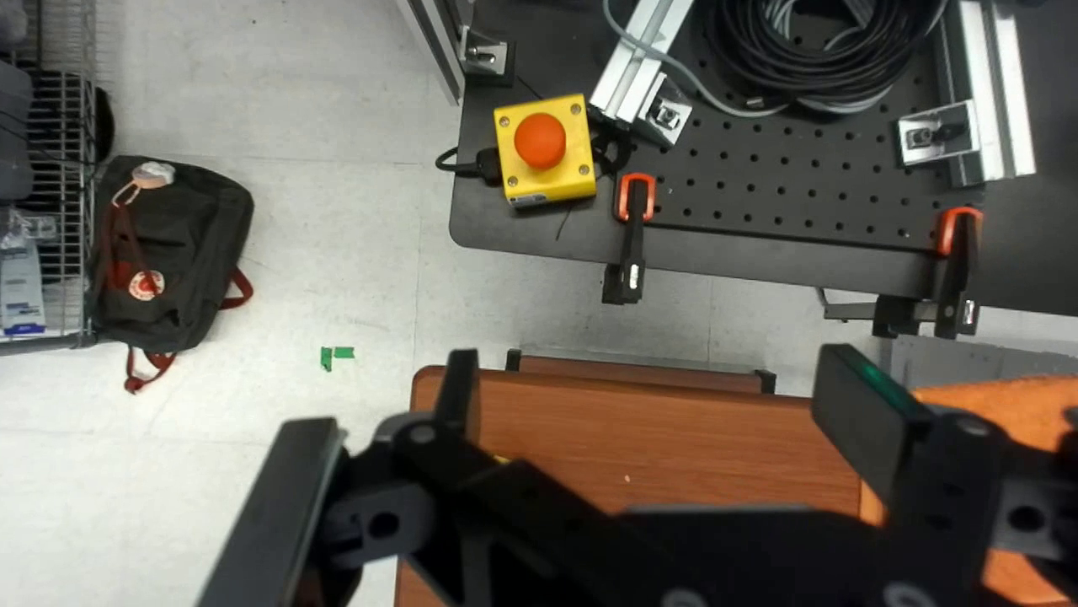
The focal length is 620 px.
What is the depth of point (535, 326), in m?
1.309
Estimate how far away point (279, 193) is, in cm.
132.8
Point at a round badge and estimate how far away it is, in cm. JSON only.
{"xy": [146, 286], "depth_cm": 122.3}
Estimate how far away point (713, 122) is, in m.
0.528
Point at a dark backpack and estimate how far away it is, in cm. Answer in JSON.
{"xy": [173, 253], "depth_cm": 121.5}
